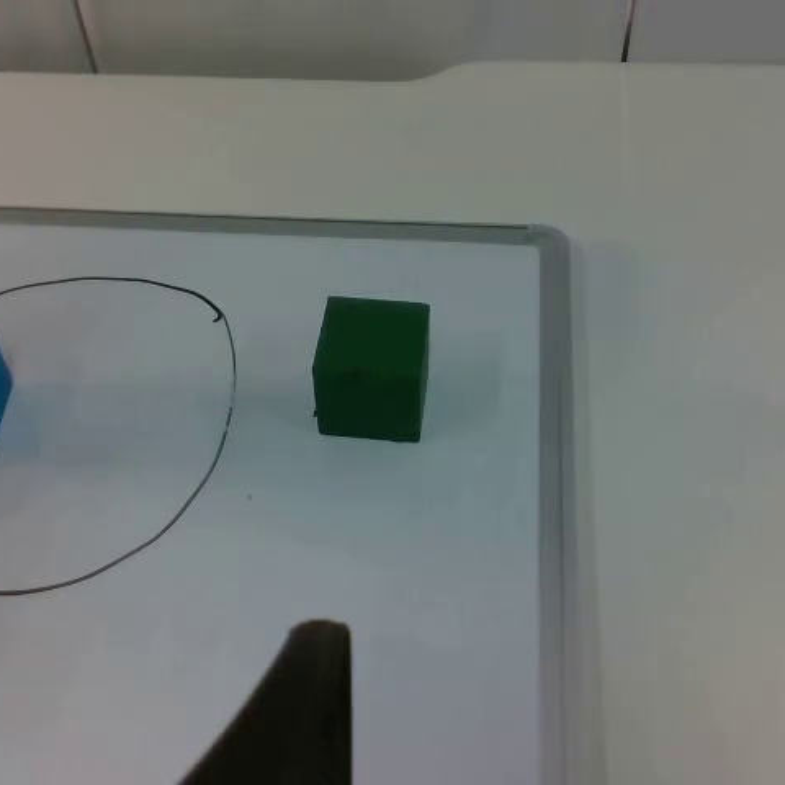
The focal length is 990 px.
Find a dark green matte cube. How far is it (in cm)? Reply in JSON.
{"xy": [372, 350], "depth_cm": 45.4}
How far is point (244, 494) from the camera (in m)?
0.468
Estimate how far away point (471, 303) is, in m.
0.551
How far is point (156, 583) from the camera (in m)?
0.438
